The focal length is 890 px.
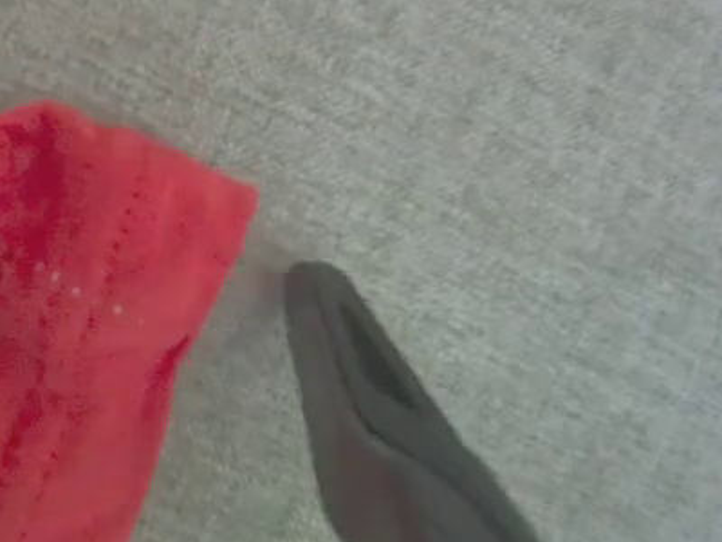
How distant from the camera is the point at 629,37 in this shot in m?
0.129

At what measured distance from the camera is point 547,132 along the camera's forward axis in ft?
0.409

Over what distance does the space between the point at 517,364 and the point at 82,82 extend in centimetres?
6.6

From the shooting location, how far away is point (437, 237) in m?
0.119

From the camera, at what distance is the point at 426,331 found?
0.119 meters

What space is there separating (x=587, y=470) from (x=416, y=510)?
0.058 m

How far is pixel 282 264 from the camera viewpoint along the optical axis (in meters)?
0.109

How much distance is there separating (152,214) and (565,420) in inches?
2.57

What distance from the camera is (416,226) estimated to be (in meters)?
0.117

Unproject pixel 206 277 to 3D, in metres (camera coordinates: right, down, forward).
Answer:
(-0.016, 0.001, 0.096)

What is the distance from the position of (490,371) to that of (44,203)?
62mm

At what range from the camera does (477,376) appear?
12.4 cm

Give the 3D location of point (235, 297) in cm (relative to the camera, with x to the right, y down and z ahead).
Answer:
(-1.4, 0.3, 10.6)

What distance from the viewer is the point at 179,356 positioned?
0.324 ft

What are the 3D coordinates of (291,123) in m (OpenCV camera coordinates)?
(-0.008, -0.017, 0.107)

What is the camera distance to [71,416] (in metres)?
0.093
